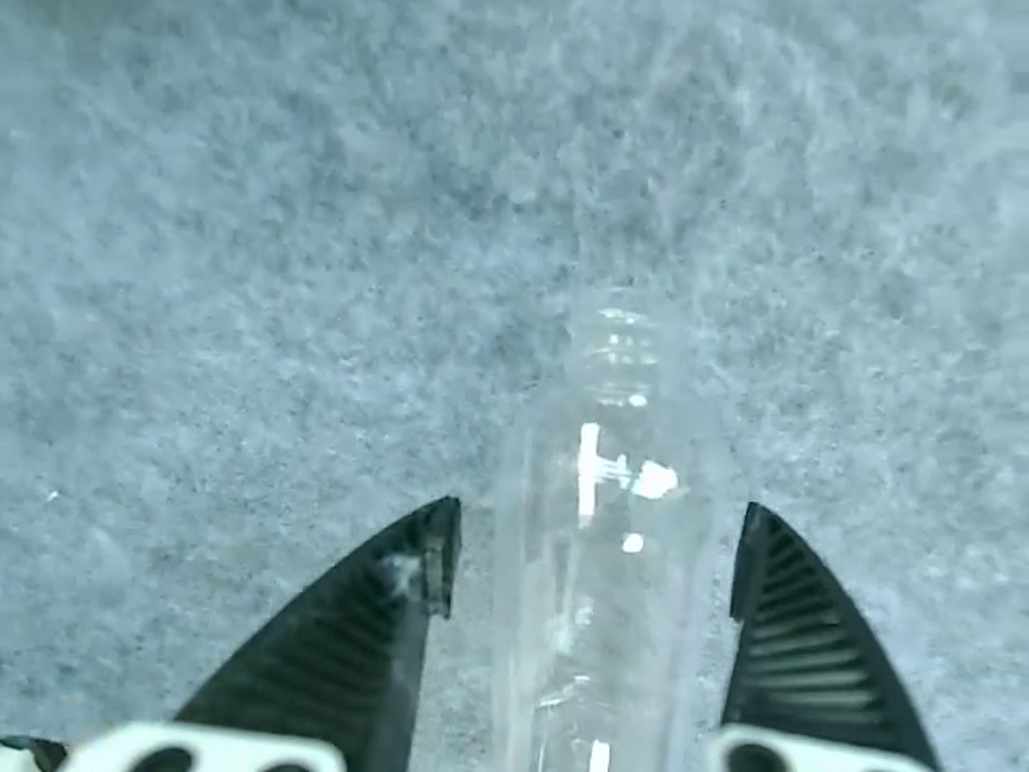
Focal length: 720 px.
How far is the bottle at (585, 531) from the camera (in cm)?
15.5
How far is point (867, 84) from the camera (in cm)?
12.3
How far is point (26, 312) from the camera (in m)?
0.144
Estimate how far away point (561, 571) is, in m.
0.156
